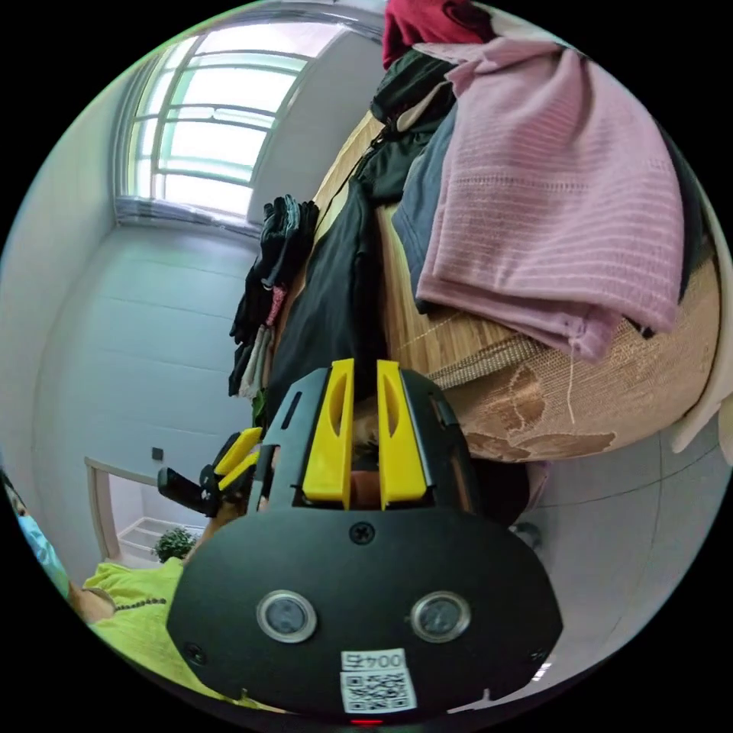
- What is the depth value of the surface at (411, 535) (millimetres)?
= 44
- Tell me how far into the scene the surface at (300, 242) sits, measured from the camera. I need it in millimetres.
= 775
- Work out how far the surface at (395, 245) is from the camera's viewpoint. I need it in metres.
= 0.270
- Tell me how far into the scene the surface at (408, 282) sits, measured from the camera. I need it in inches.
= 9.1
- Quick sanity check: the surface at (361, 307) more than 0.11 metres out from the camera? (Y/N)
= Y.
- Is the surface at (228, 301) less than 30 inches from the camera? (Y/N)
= N.
